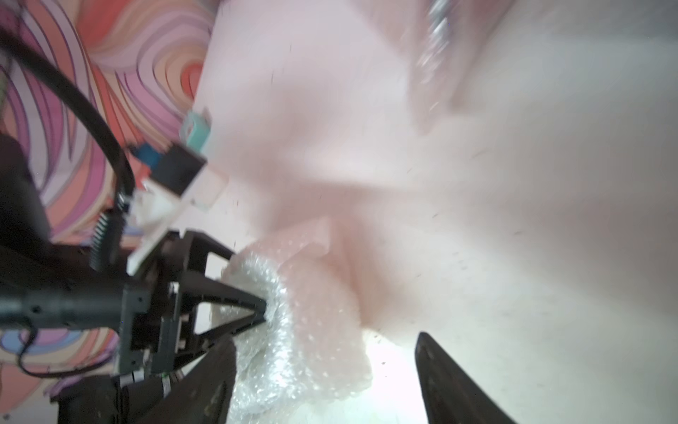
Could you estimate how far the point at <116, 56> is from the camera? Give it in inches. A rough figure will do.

20

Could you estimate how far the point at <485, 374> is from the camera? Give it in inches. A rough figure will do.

7

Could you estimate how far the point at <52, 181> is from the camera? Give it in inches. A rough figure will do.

19

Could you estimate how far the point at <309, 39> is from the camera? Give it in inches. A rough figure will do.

14

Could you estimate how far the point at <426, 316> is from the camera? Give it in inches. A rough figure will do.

8

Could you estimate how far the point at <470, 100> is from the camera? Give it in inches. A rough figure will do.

8

